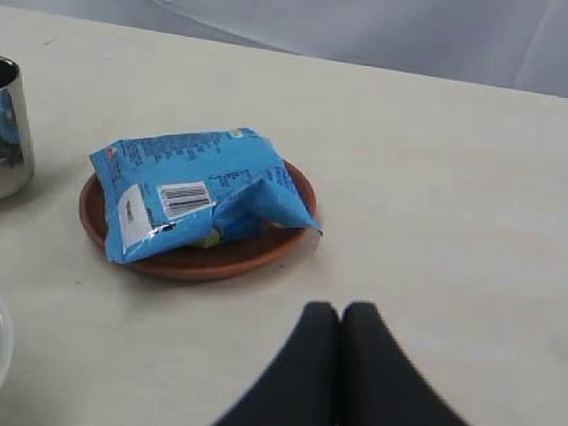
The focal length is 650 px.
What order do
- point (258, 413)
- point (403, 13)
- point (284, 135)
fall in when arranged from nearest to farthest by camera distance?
point (258, 413) → point (284, 135) → point (403, 13)

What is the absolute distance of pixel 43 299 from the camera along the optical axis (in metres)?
0.38

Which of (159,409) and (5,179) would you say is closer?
(159,409)

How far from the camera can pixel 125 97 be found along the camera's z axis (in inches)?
22.89

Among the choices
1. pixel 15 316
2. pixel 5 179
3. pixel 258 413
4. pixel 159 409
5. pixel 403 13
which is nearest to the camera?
pixel 258 413

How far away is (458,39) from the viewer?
0.86 m

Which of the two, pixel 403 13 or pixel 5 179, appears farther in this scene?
pixel 403 13

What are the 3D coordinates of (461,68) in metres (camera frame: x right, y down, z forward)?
(0.244, -0.200, 0.880)

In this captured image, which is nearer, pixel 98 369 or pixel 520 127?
pixel 98 369

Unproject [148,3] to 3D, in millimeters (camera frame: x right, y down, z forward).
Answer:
(-197, -308, 963)

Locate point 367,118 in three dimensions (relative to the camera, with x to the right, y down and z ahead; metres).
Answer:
(0.076, -0.087, 0.590)

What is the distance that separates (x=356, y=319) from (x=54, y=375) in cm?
26.5

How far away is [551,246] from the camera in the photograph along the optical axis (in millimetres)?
450

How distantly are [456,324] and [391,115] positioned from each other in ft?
0.87

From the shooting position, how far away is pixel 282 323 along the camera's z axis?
1.223 ft

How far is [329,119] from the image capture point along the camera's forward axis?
22.90 inches

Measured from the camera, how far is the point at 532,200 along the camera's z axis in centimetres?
49.8

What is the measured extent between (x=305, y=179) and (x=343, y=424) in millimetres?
360

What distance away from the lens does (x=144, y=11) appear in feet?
3.19

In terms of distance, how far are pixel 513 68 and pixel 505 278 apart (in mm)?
524

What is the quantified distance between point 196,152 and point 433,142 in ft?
0.77

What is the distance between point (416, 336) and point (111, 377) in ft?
0.54

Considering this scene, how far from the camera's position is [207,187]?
1.303 ft
